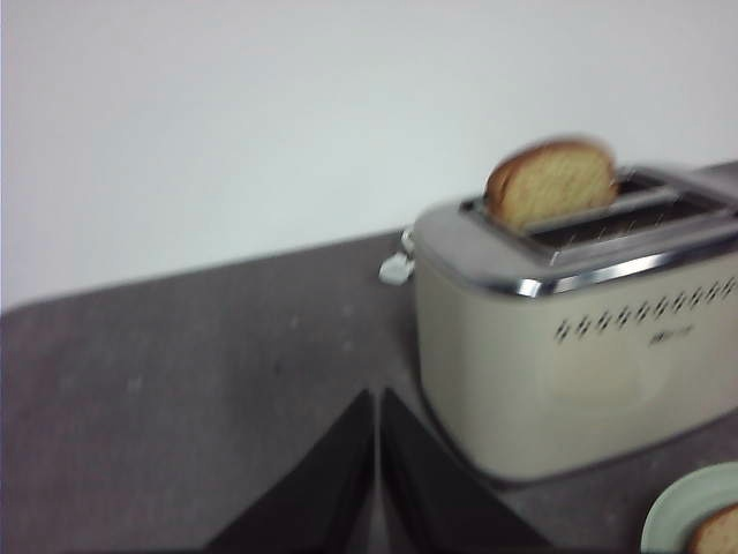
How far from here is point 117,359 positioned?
591 millimetres

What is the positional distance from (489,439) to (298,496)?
12.13 inches

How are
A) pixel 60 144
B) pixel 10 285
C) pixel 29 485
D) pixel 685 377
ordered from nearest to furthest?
pixel 685 377, pixel 29 485, pixel 60 144, pixel 10 285

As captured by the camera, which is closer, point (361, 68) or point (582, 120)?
point (361, 68)

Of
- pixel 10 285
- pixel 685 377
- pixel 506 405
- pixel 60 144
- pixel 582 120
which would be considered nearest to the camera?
pixel 506 405

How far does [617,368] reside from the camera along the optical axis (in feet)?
1.105

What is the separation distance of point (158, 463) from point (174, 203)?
384mm

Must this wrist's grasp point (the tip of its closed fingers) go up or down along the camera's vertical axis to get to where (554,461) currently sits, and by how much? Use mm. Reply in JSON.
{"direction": "down", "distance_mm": 99}

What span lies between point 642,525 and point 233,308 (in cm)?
49.1

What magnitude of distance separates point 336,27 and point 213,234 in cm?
32.8

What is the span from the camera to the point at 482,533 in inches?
2.72

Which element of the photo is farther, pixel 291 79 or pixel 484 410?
pixel 291 79

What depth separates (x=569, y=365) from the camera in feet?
1.060

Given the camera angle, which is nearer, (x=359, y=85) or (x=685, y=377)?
(x=685, y=377)

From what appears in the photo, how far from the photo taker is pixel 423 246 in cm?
36.3

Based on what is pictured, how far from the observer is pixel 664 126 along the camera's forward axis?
90.8 centimetres

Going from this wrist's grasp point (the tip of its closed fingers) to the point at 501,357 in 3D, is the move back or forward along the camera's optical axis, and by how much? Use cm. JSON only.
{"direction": "forward", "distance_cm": 19.9}

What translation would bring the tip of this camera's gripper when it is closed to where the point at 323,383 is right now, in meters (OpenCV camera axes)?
(-0.055, 0.076, 0.398)

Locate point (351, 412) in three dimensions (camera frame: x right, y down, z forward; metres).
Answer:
(-0.005, 0.028, 0.108)

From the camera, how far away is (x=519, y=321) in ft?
0.997

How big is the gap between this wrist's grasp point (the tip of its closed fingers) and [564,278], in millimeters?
206

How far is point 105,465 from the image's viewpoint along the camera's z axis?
0.453 metres

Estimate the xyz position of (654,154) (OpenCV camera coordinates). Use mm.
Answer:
(488, -218, 930)

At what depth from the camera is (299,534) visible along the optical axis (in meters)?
0.070

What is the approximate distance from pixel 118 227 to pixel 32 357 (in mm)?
196

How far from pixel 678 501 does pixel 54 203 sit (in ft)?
2.425

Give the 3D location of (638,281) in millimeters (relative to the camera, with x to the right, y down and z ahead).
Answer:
(152, 2, 308)
